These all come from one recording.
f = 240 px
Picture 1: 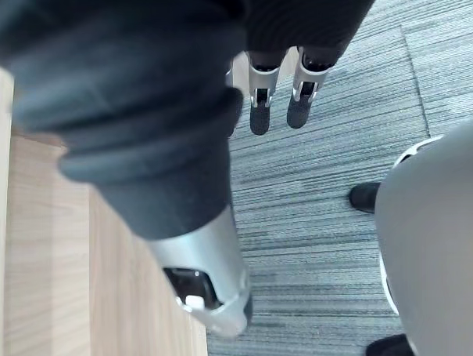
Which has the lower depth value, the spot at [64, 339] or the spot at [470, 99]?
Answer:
the spot at [470, 99]
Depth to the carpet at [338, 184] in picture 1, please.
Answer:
0.571 metres
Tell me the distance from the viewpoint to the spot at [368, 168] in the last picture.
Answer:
0.553 metres
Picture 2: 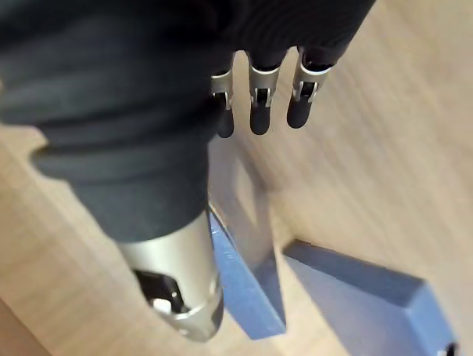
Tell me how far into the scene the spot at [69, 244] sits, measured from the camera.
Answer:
0.340 metres
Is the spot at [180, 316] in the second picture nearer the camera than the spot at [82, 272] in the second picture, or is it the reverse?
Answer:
the spot at [180, 316] in the second picture
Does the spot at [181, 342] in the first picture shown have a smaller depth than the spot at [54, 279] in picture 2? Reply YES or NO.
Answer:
NO
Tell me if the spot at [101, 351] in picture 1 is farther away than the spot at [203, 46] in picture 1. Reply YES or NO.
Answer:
YES
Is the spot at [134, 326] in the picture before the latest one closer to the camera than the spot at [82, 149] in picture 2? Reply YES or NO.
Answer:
NO
